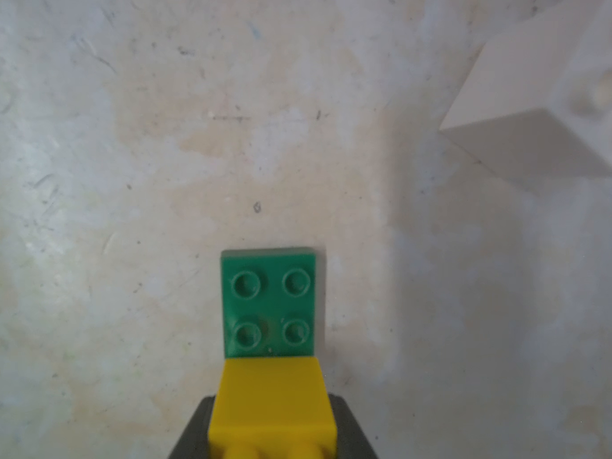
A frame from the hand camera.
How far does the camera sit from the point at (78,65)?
approx. 80mm
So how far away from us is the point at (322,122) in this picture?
approx. 99mm
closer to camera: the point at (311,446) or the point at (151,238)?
the point at (311,446)
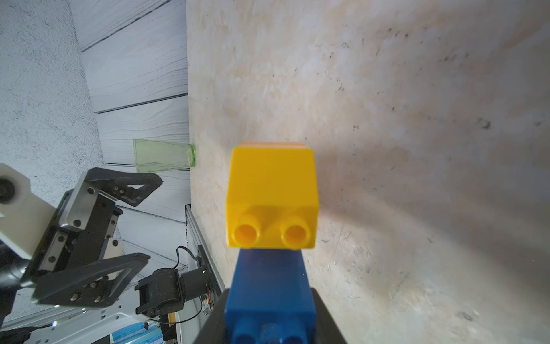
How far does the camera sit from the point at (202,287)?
approx. 469mm
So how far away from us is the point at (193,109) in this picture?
approx. 499mm
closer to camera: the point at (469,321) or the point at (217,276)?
the point at (469,321)
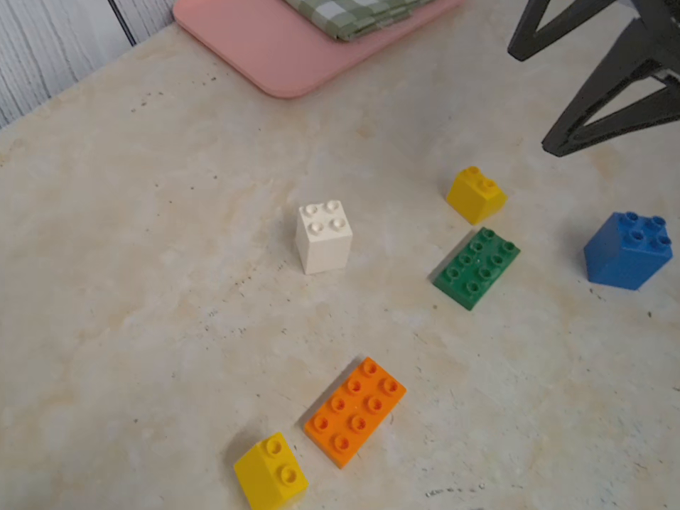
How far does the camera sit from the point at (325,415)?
approx. 299mm
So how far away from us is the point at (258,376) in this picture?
approx. 313mm
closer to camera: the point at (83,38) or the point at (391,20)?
the point at (83,38)
